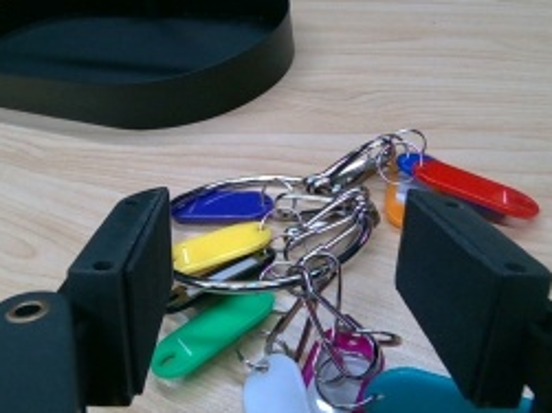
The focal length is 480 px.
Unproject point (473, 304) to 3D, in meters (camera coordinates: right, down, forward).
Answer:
(0.031, 0.016, 0.078)

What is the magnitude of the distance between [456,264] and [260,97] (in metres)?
0.215

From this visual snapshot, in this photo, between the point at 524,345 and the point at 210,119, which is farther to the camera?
the point at 210,119

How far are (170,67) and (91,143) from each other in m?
0.089

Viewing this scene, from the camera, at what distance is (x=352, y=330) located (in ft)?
0.441

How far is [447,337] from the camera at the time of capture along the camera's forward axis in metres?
0.086

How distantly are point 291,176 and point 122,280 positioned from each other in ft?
0.501

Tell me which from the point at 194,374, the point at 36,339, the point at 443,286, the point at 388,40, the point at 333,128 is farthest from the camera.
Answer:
the point at 388,40

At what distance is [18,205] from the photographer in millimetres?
234

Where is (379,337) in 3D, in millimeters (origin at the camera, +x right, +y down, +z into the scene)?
(28, 36, 133)

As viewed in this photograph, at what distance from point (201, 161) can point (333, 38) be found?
14.4 cm

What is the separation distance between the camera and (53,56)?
0.373m

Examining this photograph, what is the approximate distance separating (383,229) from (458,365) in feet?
0.365

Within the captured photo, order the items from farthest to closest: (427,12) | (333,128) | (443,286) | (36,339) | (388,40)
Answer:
(427,12) → (388,40) → (333,128) → (443,286) → (36,339)

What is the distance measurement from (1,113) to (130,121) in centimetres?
11.3

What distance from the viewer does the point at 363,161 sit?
201mm

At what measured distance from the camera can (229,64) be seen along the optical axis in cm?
25.6

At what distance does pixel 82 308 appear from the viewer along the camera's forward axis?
0.070m

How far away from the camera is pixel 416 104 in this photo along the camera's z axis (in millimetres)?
254

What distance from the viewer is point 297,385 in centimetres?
13.5

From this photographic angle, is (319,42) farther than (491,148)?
Yes

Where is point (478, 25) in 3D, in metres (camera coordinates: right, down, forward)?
(0.128, -0.115, 0.310)

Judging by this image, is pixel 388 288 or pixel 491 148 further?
pixel 491 148
